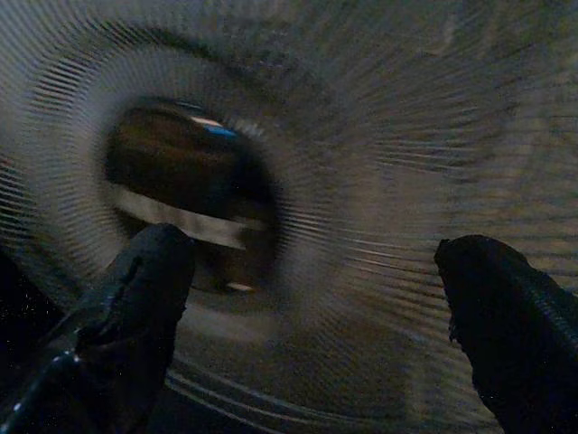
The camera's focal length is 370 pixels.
For this image, determine the depth of the surface at (333, 261). 154 mm
Would the surface at (474, 332) be farther from the viewpoint than the surface at (96, 41)? nope
I'd like the distance from the camera to the surface at (534, 97). 97 mm
the depth at the surface at (24, 264)? 247 mm
